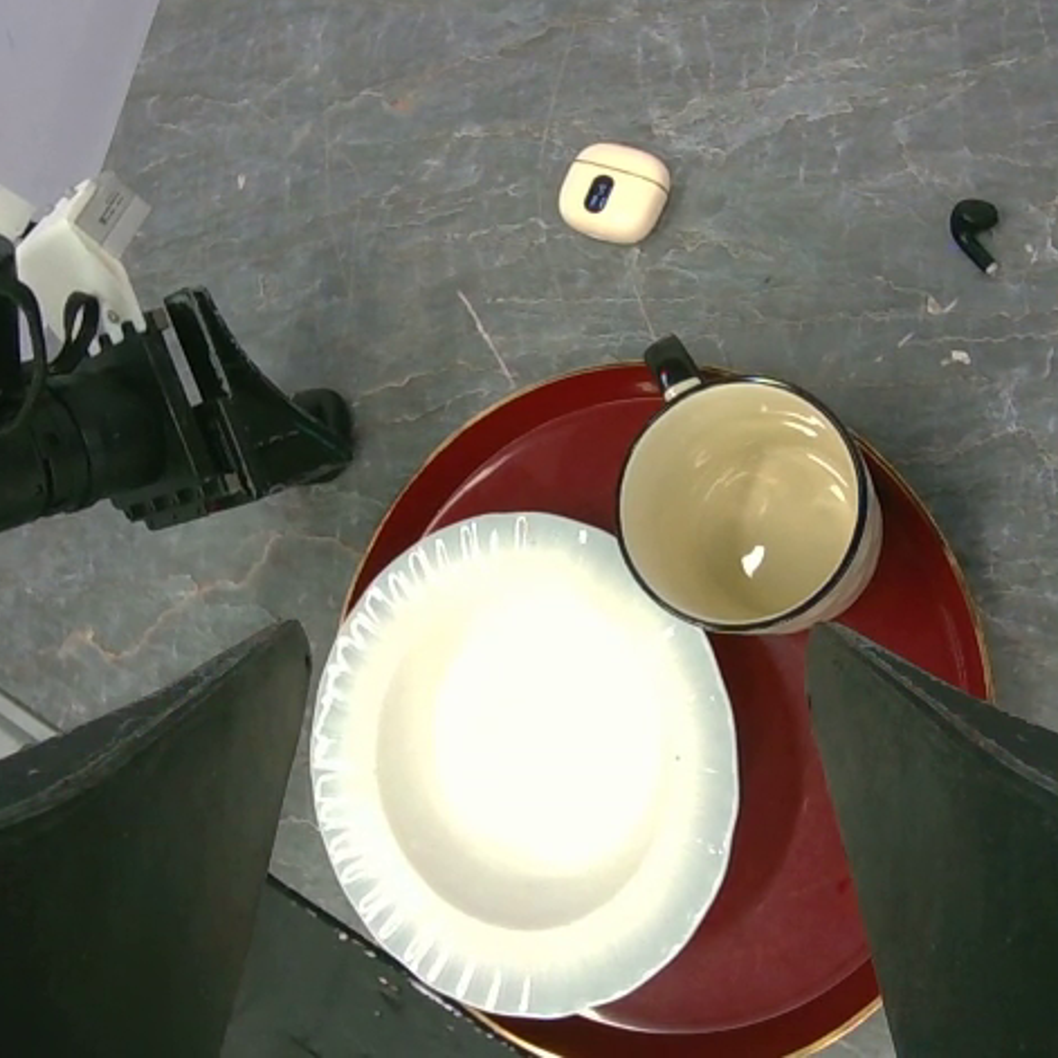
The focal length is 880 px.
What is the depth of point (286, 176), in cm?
54.8
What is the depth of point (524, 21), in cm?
48.6
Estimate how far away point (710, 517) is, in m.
0.371
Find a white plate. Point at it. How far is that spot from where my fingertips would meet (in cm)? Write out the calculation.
Where the fingertips would meet: at (555, 643), depth ≈ 14.9 cm
White plate: at (529, 789), depth ≈ 39.8 cm
Forward = object depth - fingertip depth = 39.8 - 14.9 = 24.9 cm
Right of the fingertips ≈ -1.5 cm
Down from the fingertips ≈ 10.1 cm
Straight-line distance = sqrt(forward^2 + right^2 + down^2) = sqrt(24.9^2 + (-1.5)^2 + 10.1^2) = 26.9 cm
